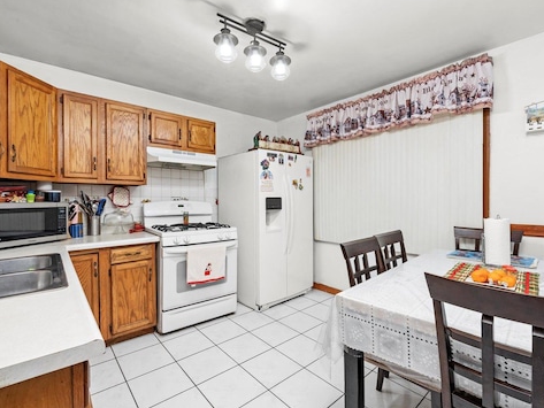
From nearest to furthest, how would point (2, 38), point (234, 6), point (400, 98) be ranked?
1. point (234, 6)
2. point (2, 38)
3. point (400, 98)

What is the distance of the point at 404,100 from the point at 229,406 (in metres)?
2.88

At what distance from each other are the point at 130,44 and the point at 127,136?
83cm

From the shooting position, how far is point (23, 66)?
2.41m

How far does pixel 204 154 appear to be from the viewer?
10.1 feet

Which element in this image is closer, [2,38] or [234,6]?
[234,6]

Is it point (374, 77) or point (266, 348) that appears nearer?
point (266, 348)

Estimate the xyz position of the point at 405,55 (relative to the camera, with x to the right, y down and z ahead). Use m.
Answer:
(1.14, -1.28, 2.38)

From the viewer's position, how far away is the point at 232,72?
2.69m

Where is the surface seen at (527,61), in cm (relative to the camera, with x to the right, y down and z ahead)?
(194, -109, 212)

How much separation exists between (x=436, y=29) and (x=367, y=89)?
3.71 feet

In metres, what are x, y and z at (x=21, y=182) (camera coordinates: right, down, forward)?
(-2.23, -0.20, 2.48)

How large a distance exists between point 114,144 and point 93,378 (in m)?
1.89

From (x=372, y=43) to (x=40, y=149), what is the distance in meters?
2.71

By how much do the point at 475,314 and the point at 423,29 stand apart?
195cm

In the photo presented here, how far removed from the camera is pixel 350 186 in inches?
130

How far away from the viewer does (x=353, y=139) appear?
3.23 metres

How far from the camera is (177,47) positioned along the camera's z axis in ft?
7.28

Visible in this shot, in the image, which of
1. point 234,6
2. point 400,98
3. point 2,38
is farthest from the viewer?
point 400,98

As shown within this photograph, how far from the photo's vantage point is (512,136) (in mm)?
2206

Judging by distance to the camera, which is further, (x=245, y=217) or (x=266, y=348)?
(x=245, y=217)

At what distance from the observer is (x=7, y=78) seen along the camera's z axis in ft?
6.14

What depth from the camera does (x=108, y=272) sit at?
2.31 metres
